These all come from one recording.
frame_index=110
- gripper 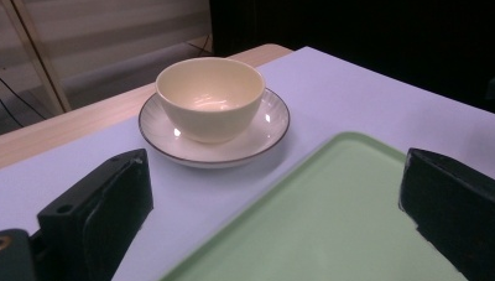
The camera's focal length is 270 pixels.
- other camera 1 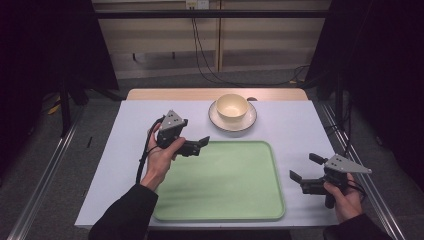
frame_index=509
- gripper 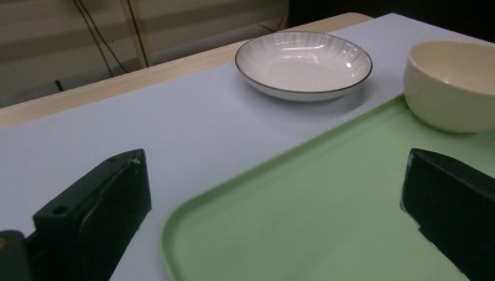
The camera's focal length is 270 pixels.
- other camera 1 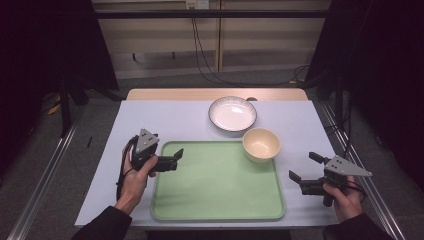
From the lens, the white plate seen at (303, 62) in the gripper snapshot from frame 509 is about 401 millimetres away.
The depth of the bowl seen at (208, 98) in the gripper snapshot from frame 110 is 371 millimetres.
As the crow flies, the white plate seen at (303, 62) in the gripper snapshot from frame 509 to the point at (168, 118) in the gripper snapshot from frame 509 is 215 millimetres.
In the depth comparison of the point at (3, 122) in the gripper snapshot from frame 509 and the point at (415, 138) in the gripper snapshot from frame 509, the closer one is the point at (415, 138) in the gripper snapshot from frame 509.
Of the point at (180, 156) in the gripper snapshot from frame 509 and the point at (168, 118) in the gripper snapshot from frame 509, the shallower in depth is the point at (180, 156) in the gripper snapshot from frame 509.
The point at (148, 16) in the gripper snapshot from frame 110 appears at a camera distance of 1336 millimetres.
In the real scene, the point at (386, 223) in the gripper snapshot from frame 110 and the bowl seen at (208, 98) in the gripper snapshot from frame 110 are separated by 259 millimetres, point to point.
